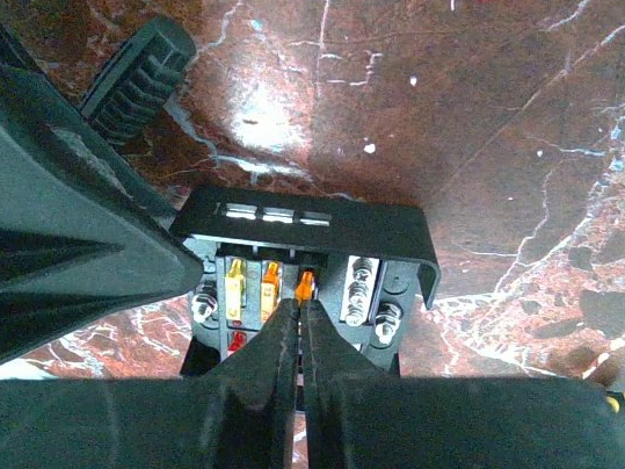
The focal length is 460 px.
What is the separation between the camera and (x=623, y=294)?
17.8 centimetres

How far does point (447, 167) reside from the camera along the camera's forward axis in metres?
0.154

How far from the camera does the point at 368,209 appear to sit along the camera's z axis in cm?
15.6

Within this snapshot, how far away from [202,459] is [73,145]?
89 millimetres

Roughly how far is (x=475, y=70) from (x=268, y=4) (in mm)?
63

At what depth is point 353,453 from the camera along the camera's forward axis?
0.100 ft

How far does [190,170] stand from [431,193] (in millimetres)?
85

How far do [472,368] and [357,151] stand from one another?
12.0 centimetres

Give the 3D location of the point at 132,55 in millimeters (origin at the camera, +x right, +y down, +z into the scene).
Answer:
(-49, -49, 124)

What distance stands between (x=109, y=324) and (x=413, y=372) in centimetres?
14.5

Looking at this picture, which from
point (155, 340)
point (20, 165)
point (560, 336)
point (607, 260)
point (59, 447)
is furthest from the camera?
point (155, 340)

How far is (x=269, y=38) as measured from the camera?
0.445 ft

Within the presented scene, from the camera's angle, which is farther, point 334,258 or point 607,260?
point 607,260

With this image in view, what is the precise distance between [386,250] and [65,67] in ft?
0.384

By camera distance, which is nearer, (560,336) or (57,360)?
(560,336)

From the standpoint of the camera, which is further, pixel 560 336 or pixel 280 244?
pixel 560 336

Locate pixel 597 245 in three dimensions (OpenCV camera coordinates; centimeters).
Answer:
(10.4, 0.4, 16.7)

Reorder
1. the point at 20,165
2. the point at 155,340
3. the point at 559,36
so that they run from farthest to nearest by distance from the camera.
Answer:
1. the point at 155,340
2. the point at 559,36
3. the point at 20,165

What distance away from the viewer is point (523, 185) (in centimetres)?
15.6

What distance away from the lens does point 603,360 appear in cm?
19.9

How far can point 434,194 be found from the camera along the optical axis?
16.0cm

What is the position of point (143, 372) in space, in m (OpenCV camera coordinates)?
(-0.087, 0.070, 0.228)

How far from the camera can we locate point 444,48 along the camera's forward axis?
13.4 centimetres
